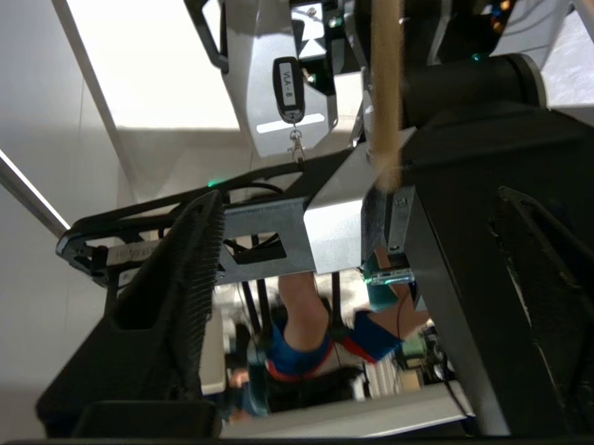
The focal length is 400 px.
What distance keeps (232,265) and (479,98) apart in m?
0.31

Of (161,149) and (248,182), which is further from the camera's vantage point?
(161,149)

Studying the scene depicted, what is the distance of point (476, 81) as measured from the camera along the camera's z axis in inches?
15.99

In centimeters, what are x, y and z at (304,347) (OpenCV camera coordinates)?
(2.5, 45.3, 146.1)

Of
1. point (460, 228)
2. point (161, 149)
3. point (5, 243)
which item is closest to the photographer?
point (460, 228)

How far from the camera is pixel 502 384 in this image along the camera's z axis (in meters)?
0.25

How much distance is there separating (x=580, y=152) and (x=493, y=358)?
0.20m

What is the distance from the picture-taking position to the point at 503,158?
334 mm

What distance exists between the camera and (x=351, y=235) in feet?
1.28

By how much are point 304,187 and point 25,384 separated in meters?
0.42

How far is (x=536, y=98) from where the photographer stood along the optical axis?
15.50 inches

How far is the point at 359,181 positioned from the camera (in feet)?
1.14

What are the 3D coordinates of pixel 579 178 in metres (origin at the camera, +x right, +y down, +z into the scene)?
(0.230, -0.036, 0.312)

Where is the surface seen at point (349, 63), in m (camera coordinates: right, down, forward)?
(0.110, -0.331, 0.837)

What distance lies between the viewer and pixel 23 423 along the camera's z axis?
1.607 feet

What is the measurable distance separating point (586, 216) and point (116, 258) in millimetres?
401

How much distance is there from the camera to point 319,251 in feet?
1.34

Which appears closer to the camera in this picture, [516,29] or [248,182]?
[248,182]

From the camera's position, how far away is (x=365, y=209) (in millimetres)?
357

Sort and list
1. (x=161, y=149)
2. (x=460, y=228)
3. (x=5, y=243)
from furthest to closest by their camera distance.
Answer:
1. (x=161, y=149)
2. (x=5, y=243)
3. (x=460, y=228)

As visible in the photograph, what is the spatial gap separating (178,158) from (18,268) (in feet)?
2.83

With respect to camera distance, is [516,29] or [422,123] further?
[516,29]

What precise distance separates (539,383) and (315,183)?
223mm
